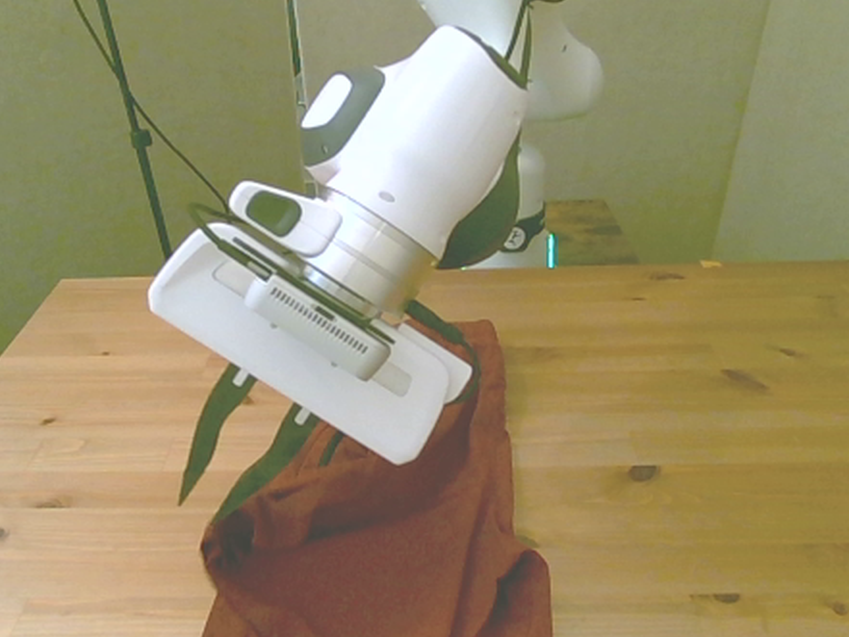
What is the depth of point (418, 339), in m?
0.493
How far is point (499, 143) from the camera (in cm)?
48.2
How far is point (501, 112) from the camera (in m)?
0.470
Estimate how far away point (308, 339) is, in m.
0.486
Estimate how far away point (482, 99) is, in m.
0.460
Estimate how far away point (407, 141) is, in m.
0.456
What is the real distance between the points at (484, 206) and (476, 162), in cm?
10.4
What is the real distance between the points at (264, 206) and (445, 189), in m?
0.112
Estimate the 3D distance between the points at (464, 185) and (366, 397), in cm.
14.9
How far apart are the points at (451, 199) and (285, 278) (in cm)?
11.6
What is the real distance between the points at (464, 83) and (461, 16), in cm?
22.0
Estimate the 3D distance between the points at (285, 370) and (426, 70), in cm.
20.7
